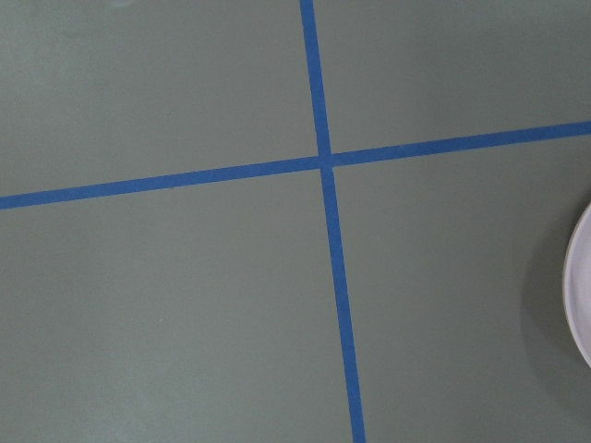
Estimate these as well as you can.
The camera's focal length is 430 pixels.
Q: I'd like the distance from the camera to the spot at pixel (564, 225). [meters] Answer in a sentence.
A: The spot at pixel (564, 225) is at a depth of 0.324 meters.
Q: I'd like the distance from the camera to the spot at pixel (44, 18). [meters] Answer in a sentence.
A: The spot at pixel (44, 18) is at a depth of 0.337 meters.
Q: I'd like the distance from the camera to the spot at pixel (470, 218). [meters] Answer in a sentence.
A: The spot at pixel (470, 218) is at a depth of 0.327 meters.
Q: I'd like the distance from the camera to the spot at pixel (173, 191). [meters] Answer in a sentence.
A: The spot at pixel (173, 191) is at a depth of 0.338 meters.
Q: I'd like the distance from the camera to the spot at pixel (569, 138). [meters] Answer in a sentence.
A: The spot at pixel (569, 138) is at a depth of 0.321 meters.
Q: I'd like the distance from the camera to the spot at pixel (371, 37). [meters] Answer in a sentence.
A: The spot at pixel (371, 37) is at a depth of 0.325 meters.
